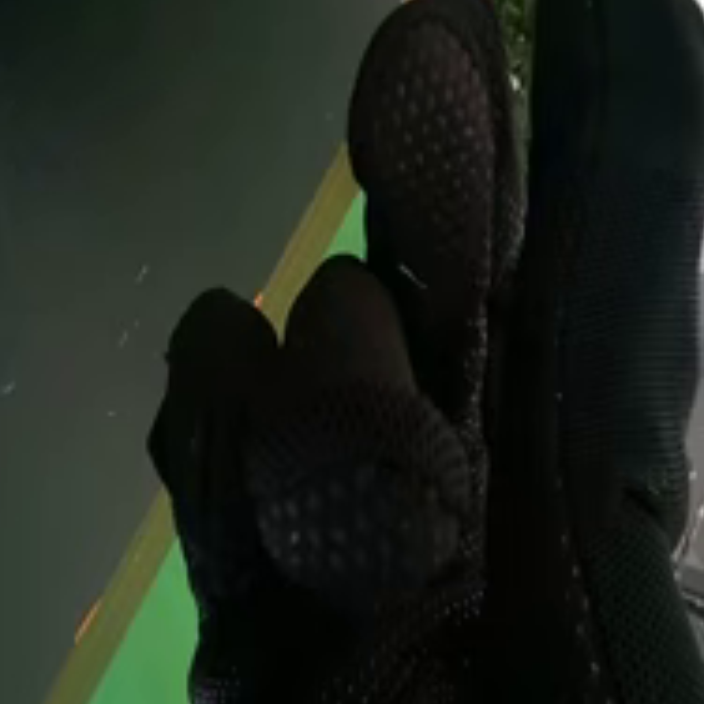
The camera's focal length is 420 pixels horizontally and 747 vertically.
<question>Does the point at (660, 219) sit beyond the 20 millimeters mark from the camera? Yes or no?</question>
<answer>yes</answer>
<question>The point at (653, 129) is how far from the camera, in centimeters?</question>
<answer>6.0 centimeters</answer>
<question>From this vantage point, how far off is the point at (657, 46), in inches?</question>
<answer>2.4 inches</answer>
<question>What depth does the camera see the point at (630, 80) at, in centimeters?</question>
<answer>6.1 centimeters</answer>
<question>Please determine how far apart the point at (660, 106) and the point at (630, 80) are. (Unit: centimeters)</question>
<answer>0.5 centimeters</answer>
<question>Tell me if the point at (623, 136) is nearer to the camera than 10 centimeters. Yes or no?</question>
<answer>yes</answer>
